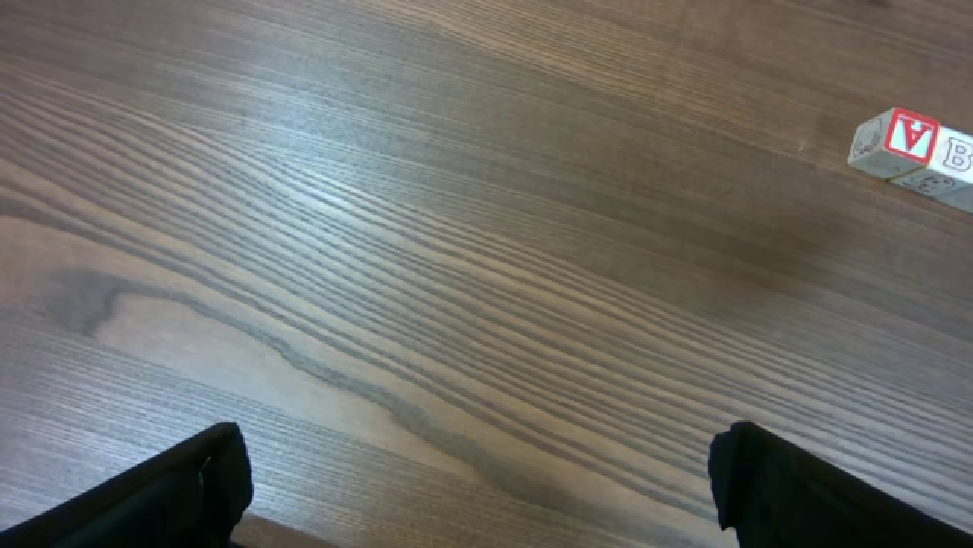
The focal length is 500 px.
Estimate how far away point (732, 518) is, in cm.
9.4
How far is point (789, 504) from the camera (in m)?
0.077
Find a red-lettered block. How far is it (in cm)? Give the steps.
Location: (893, 145)
Endpoints: (884, 176), (904, 109)
Span in the image = sqrt((904 - 884)^2 + (176 - 109)^2) = 70 px
Actual span ≈ 4.2 cm
Depth = focal length * actual span / span in the image = 500 * 4.2 / 70 = 30.0 cm
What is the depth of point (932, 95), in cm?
33.7
